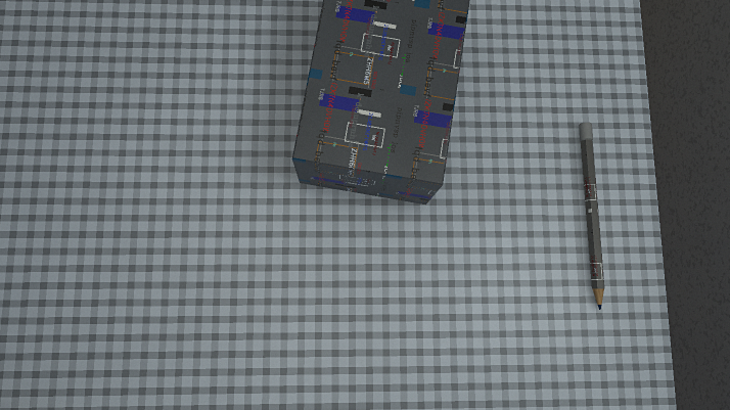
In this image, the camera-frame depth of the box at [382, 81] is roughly 38.7 centimeters.
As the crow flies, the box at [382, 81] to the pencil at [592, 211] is 18.5 centimeters.
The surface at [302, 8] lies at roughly 47.3 centimeters from the camera.
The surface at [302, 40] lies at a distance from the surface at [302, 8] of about 2.6 centimeters.
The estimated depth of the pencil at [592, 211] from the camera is 44.8 centimeters.
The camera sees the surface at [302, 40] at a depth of 46.9 centimeters.
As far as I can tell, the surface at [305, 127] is 38.0 centimeters from the camera.
